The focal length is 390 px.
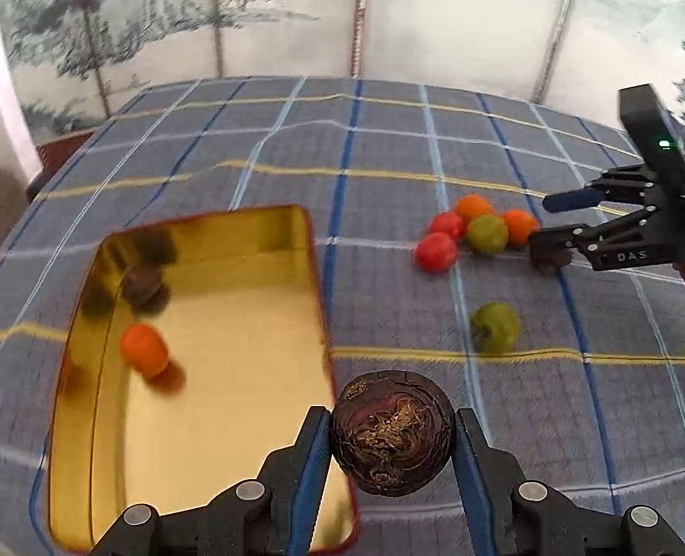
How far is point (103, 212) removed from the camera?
0.372 metres

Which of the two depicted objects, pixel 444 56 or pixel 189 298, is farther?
pixel 444 56

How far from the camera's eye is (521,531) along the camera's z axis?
0.060 m

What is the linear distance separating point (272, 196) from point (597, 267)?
0.978 feet

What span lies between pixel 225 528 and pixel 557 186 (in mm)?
488

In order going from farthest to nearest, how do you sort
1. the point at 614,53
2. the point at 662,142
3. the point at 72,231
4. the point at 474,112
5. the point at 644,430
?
the point at 614,53, the point at 474,112, the point at 72,231, the point at 644,430, the point at 662,142

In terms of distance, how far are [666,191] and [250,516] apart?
0.274 metres

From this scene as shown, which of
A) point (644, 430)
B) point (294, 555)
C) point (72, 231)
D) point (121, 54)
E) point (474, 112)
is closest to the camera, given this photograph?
point (294, 555)

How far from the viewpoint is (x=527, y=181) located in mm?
415

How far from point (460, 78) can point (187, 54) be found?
85.8cm

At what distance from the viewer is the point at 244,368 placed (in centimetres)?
25.2

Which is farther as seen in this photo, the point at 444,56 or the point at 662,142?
the point at 444,56

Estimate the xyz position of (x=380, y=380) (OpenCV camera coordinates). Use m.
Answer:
(0.012, 0.032, 0.117)

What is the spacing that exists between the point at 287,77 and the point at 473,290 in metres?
0.540

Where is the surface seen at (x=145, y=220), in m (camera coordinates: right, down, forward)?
(-0.204, -0.063, 0.357)

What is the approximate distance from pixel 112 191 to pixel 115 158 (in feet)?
0.296

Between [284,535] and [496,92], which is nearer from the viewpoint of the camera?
[284,535]

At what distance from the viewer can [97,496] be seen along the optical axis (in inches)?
7.24

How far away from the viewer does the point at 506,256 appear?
0.327 metres

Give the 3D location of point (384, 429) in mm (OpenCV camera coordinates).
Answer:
(12, 44, 106)

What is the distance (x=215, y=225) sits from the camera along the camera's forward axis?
0.289 meters

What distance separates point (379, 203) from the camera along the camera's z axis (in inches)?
14.55

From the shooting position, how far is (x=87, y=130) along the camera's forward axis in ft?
4.005
